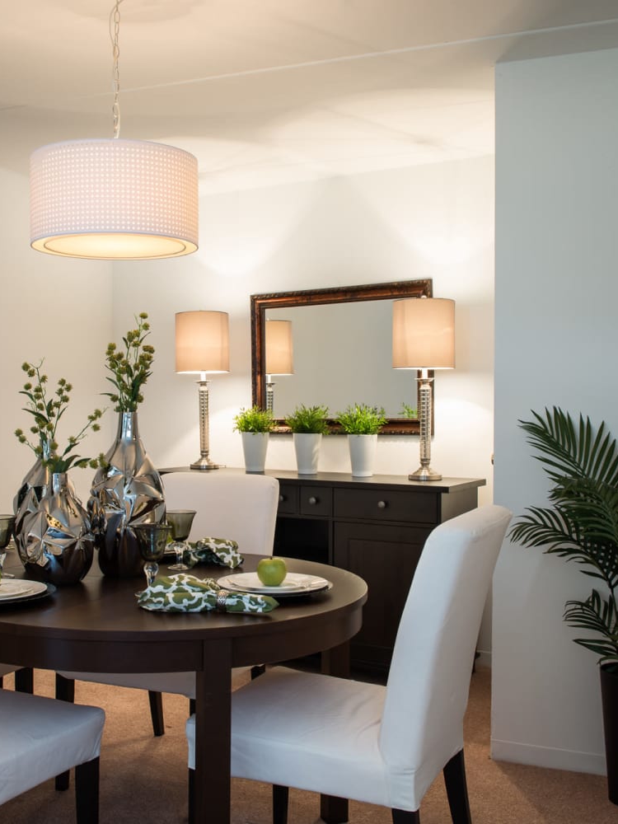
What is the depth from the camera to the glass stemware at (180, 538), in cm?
252.1
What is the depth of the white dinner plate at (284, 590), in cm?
211.9
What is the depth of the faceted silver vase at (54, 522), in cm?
219.5
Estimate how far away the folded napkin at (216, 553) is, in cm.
248.0
